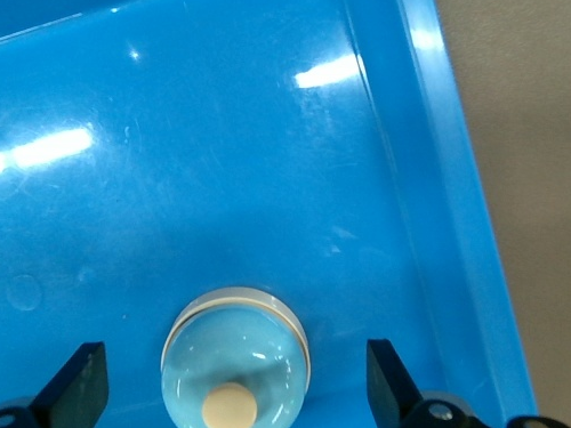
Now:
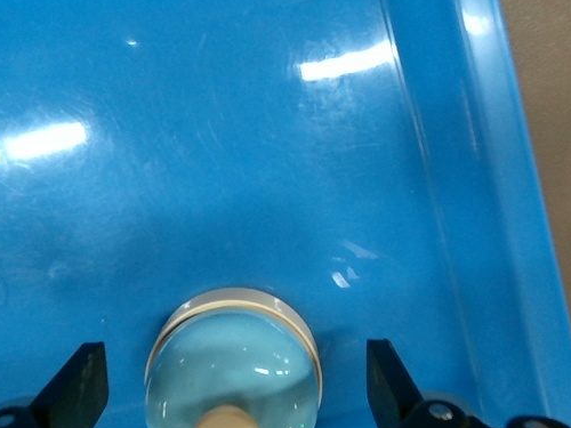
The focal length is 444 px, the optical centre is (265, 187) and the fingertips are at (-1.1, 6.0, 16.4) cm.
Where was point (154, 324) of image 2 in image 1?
[169, 318]
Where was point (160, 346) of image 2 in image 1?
[173, 336]
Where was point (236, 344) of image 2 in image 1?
[237, 334]
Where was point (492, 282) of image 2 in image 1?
[449, 278]
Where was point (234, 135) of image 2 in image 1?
[233, 157]
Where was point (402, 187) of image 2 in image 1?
[373, 187]
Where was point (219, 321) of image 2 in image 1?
[223, 315]
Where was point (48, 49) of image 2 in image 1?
[72, 87]
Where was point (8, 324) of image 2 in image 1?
[45, 320]
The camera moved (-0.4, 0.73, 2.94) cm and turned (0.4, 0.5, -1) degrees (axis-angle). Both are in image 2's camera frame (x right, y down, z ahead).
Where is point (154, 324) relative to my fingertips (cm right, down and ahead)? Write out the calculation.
In image 1: (169, 318)
Lens distortion: small
With the camera's turn undone = (169, 318) rotated by (-0.4, -0.5, 1) degrees = (162, 320)
Shift in x = 162 - 154 = 8 px, too small to triangulate
Depth: about 16.7 cm
Right of the camera = (x - centre x) * depth / focal length = (154 - 265) * 16.7 / 444 = -4.2 cm
Down from the camera = (y - centre y) * depth / focal length = (324 - 187) * 16.7 / 444 = 5.2 cm
From the fingertips = (right, down, depth) - fingertips = (-4.2, 5.2, 16.7) - (-1.1, 6.0, 16.4) = (-3.1, -0.8, 0.3) cm
Would the fingertips close on that exact spot? maybe
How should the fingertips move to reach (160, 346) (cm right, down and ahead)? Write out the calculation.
In image 1: (173, 336)
Lens distortion: small
With the camera's turn undone = (173, 336) rotated by (-0.4, -0.5, 1) degrees = (166, 338)
Shift in y = 338 - 346 = -8 px, too small to triangulate
Depth: about 15.3 cm
Right of the camera = (x - centre x) * depth / focal length = (160 - 265) * 15.3 / 444 = -3.6 cm
Down from the camera = (y - centre y) * depth / focal length = (346 - 187) * 15.3 / 444 = 5.5 cm
From the fingertips = (right, down, depth) - fingertips = (-3.6, 5.5, 15.3) - (-1.1, 6.0, 16.4) = (-2.5, -0.5, -1.1) cm
Would the fingertips close on that exact spot? maybe
